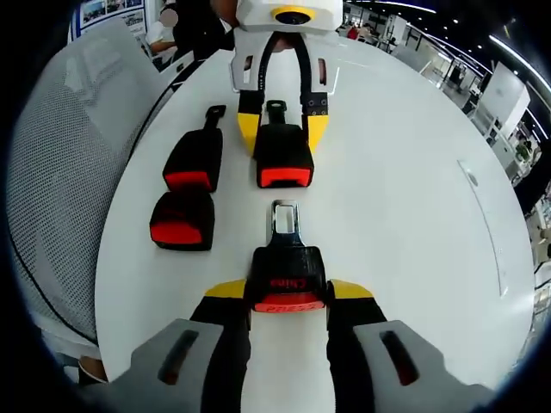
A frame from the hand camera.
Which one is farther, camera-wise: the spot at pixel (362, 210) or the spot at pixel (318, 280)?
spot at pixel (362, 210)

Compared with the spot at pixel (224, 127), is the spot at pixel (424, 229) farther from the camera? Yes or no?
no

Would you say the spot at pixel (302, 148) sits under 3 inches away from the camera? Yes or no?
no

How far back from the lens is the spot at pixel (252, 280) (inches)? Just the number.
4.5

